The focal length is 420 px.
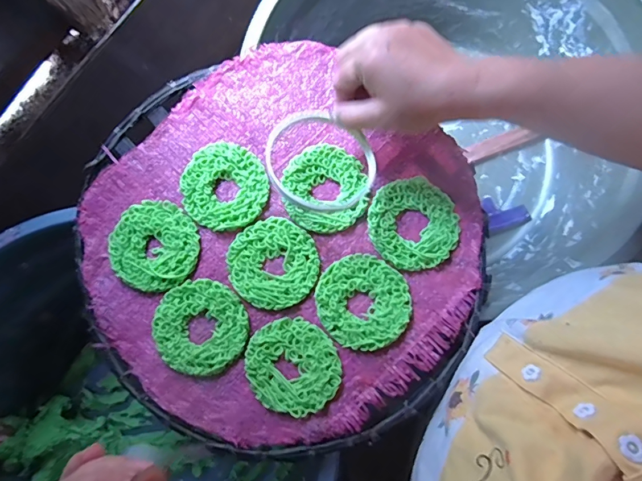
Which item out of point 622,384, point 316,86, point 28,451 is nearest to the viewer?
point 622,384

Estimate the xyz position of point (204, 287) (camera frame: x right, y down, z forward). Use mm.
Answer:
(-101, 41, 362)

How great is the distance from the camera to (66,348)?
0.530 m

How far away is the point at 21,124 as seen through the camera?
568 mm

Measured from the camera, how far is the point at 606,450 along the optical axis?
20.6 centimetres

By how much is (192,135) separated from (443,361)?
0.303 meters

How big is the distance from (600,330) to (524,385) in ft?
0.199

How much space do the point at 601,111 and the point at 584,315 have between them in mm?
133

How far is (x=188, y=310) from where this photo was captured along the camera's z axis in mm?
359

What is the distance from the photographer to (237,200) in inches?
14.74

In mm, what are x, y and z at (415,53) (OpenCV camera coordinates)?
(64, -128, 283)

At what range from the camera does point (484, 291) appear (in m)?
0.355

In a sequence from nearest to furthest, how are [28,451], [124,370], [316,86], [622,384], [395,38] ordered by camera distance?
[622,384] < [395,38] < [124,370] < [316,86] < [28,451]

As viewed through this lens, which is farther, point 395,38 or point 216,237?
point 216,237

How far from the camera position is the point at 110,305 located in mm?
362

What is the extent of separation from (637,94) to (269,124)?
10.99 inches

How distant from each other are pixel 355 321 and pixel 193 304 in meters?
0.140

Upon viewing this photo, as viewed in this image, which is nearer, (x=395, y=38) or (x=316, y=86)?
(x=395, y=38)

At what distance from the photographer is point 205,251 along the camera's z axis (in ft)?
1.226

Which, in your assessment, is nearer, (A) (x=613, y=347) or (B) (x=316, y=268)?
(A) (x=613, y=347)

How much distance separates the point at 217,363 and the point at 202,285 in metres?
0.067

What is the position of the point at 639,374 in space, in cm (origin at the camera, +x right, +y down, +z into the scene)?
(17.6, 7.4, 22.9)

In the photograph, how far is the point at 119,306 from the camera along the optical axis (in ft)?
1.194
